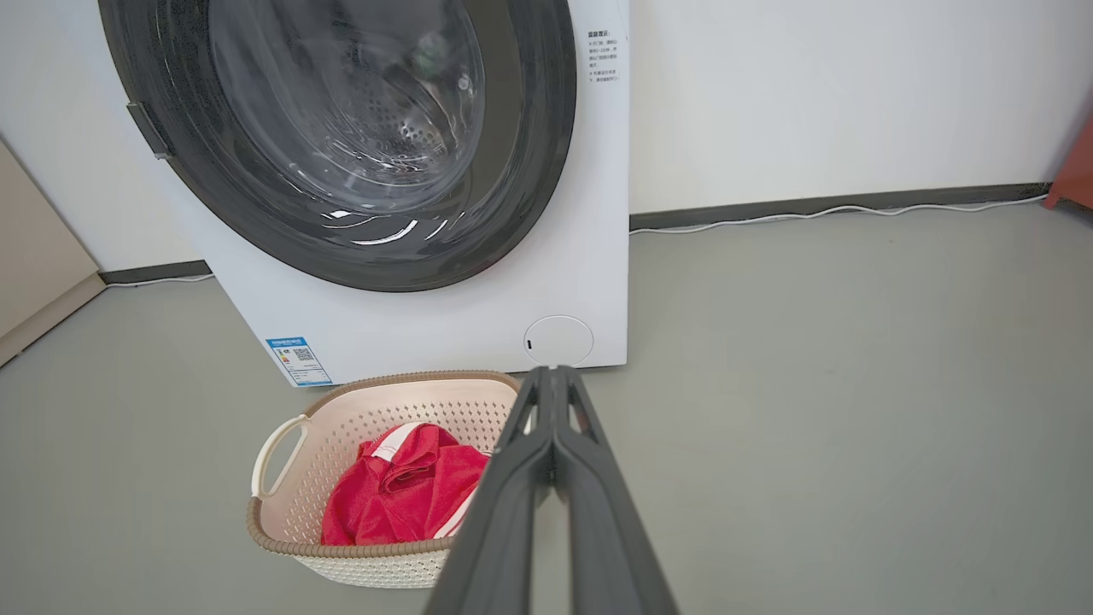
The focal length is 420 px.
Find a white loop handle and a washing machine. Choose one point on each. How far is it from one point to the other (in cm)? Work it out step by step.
White loop handle: pixel (301, 419), depth: about 55.4 cm
Washing machine: pixel (388, 135), depth: about 53.7 cm
Gap in the image plane: about 38.8 cm
Depth gap = 55.4 - 53.7 = 1.7 cm
Distance = sqrt(gap in the image plane^2 + depth gap^2) = sqrt(38.8^2 + 1.7^2) = 38.8 cm
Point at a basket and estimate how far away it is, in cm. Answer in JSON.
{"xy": [461, 400], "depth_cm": 61.3}
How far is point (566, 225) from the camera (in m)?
0.578
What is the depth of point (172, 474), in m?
0.702
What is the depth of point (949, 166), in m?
0.974
